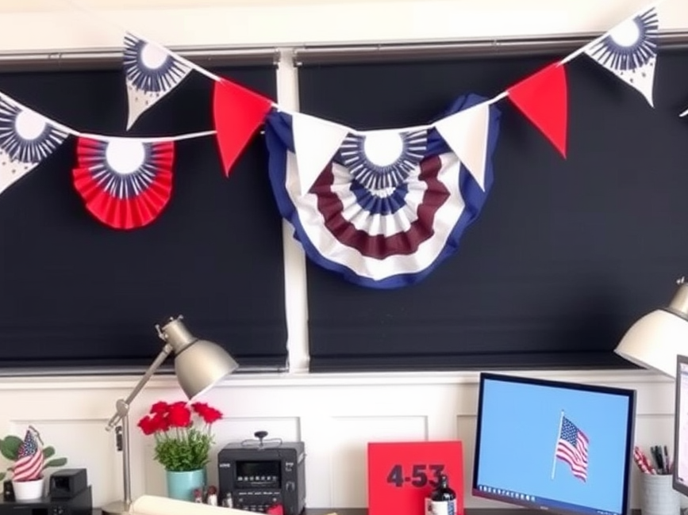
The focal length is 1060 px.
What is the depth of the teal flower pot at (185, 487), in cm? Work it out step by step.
Endpoints: (166, 485), (206, 485)
Physical span ≈ 10.9 cm
Span in pixels = 206 - 166 = 40 px
Depth = focal length · physical span / span in pixels = 1060 · 10.9 / 40 = 288.9 cm
